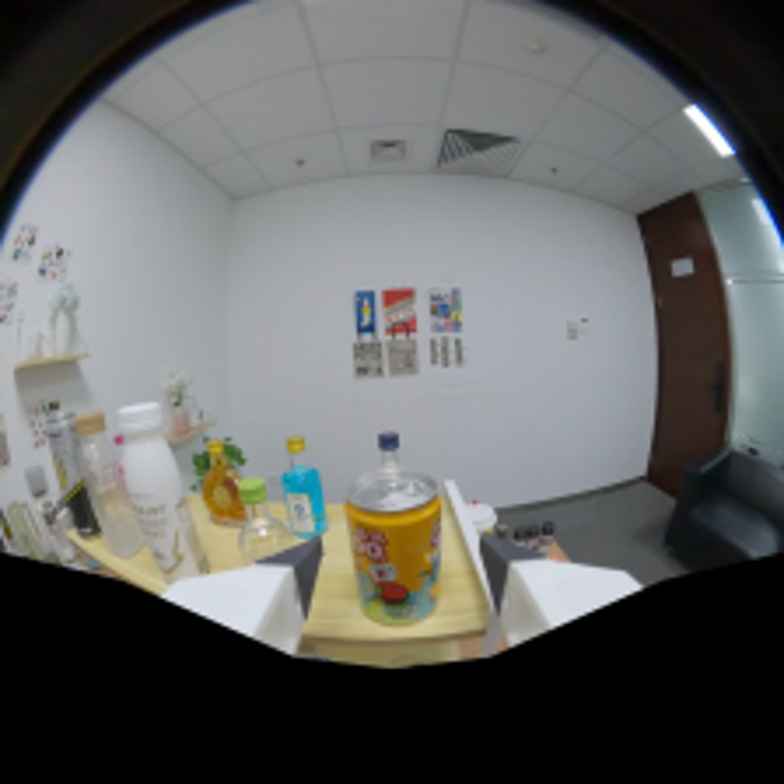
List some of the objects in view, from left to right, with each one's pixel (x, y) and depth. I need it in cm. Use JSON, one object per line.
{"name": "white bottle", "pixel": [155, 484], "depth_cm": 16.1}
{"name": "glass bottle with cork", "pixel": [222, 498], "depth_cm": 27.4}
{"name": "green potted plant", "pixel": [232, 453], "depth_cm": 134.7}
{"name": "clear bottle with green cap", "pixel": [260, 537], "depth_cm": 16.4}
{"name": "blue liquid bottle", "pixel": [302, 484], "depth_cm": 26.2}
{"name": "clear bottle with dark blue cap", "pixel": [386, 442], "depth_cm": 26.5}
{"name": "yellow beverage can", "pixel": [393, 551], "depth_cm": 14.5}

